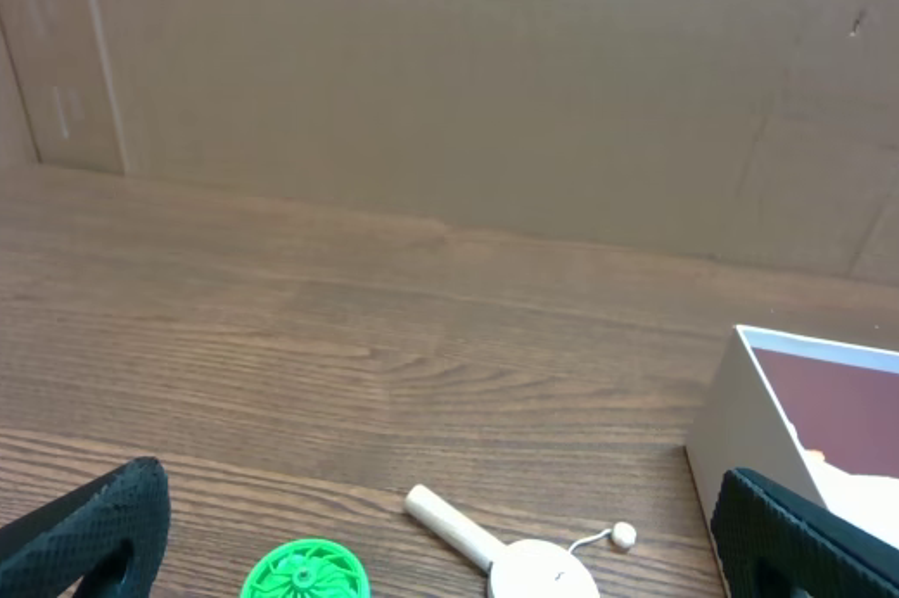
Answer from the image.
Operator question: is the green disc at (312, 569) to the gripper's left in this view? Reply YES or NO. -> YES.
From where this photo was taken, how far away is the green disc at (312, 569) in inches? -> 9.2
Up or down from the gripper's aim in the wrist cam: how far to the green disc at (312, 569) in inches? Count up as positive. -> -5.3
